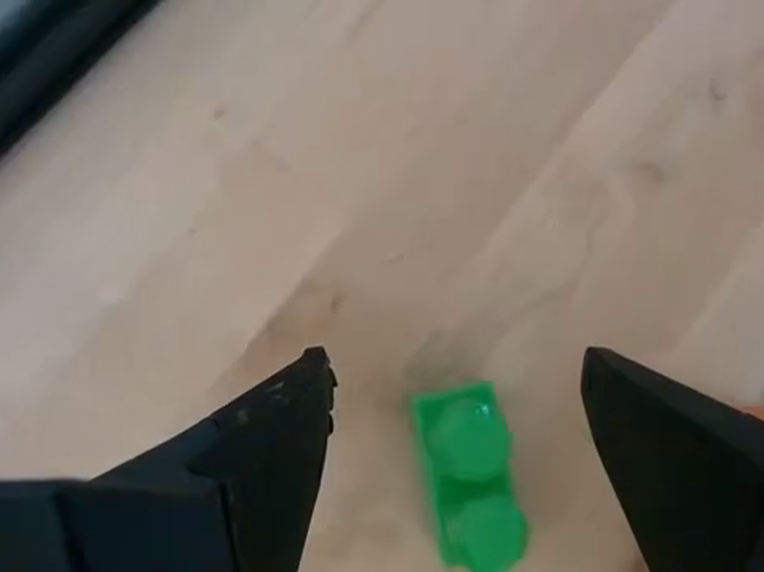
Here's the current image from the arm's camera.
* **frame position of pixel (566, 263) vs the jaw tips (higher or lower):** higher
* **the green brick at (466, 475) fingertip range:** 3.0 in
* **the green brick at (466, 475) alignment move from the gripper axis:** right by 0.4 in, down by 2.4 in
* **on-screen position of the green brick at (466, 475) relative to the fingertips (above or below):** below
